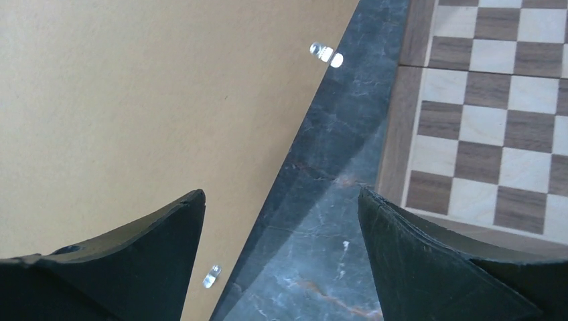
How far is the fingertip position from the brown backing board at pixel (164, 68), in mm? Return JSON.
Answer:
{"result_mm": 129}
